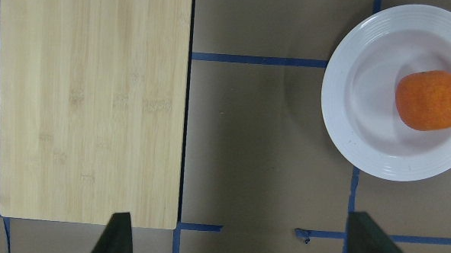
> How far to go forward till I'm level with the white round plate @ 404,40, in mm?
298 millimeters
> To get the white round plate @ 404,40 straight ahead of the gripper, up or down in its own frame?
Up
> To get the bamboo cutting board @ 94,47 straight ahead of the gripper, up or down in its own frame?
Up
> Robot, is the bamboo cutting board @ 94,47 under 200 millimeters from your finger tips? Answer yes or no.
No
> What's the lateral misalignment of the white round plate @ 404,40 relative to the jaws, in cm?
Right 23.0 centimeters
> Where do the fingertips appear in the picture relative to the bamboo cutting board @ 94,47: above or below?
Below
